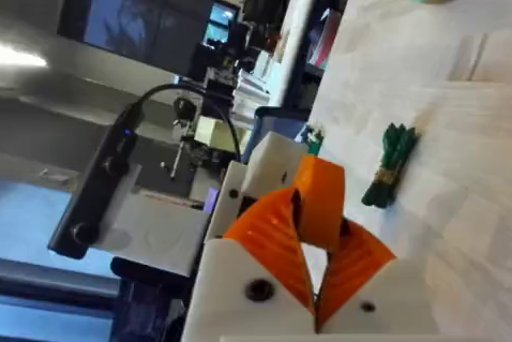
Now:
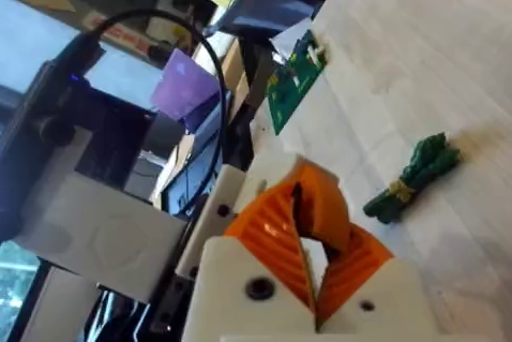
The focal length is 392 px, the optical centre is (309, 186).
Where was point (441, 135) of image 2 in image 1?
[400, 124]
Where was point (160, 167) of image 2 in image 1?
hidden
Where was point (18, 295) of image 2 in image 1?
out of view
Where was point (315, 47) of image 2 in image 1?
[312, 131]
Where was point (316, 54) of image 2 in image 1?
[314, 135]
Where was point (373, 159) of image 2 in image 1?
[366, 175]
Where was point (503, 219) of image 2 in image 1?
[453, 150]
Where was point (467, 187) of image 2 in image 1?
[427, 147]
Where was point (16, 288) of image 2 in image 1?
out of view
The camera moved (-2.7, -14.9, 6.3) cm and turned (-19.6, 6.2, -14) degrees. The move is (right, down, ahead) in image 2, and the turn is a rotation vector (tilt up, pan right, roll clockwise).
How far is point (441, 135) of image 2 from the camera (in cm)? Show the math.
Same point in image 1: (400, 124)
Lens distortion: small
Without the rotation = (400, 124) rotated by (19.6, -6.2, 14) degrees = (394, -1)
Shift in y = -1 - 135 = -136 px
Pixels from centre = -1 - 186 = -187 px
Depth = (focal length * move down - pixels from centre * move ahead) / shift = (392 * (-14.9) - (-187) * 6.3) / (-136) = (-5840.8 - (-1178.1)) / (-136) = -4662.7 / (-136) = 34.3 cm
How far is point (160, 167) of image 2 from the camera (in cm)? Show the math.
Same point in image 1: hidden, so can't triangulate
Estimated depth: about 244.2 cm
